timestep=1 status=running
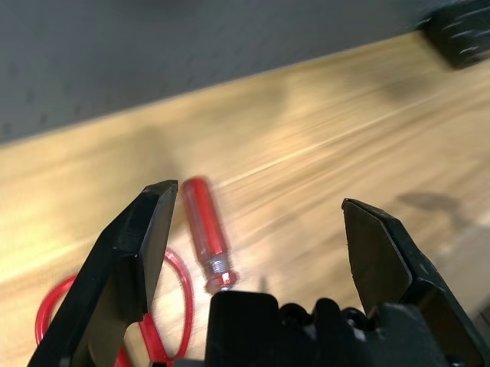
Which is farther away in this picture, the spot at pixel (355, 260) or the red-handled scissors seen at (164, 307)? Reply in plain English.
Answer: The red-handled scissors seen at (164, 307) is deeper.
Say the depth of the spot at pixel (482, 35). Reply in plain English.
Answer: It's about 34.4 cm away.
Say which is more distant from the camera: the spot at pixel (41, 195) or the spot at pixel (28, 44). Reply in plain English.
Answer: Farther: the spot at pixel (41, 195)
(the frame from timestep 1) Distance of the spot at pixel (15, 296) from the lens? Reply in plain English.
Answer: 19.4 cm, roughly.
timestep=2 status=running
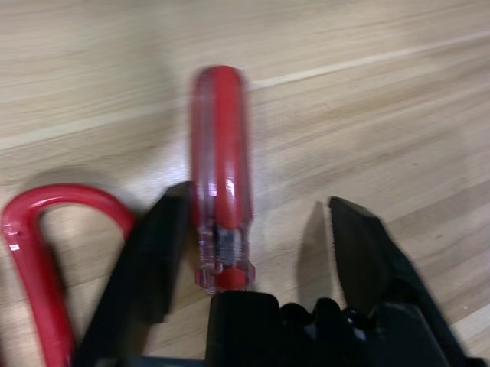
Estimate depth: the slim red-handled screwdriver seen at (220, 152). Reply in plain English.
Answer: Looks like 10.9 cm.
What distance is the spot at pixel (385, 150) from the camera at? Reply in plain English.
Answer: I'd say 14.1 cm.
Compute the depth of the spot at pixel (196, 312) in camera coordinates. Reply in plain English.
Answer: Close to 11.8 cm.
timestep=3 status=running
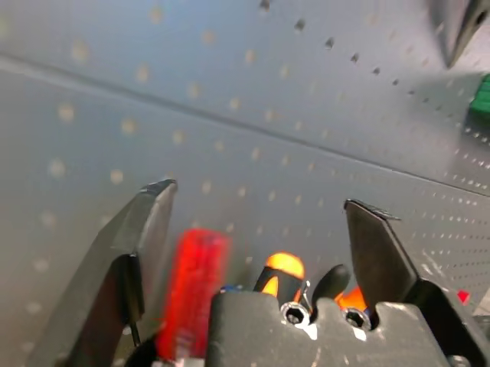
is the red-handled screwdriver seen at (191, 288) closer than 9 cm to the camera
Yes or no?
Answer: No
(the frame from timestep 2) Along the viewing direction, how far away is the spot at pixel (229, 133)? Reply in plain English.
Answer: Somewhere near 11.0 cm.
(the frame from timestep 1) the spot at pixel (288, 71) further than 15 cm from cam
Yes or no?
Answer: Yes
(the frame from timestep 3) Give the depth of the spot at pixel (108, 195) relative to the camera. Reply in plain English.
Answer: The depth is 14.8 cm.
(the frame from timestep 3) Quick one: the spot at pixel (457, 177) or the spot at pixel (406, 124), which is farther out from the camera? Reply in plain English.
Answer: The spot at pixel (457, 177) is the more distant one.
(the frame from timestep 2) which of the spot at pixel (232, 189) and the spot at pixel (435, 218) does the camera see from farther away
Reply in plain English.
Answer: I think the spot at pixel (435, 218).
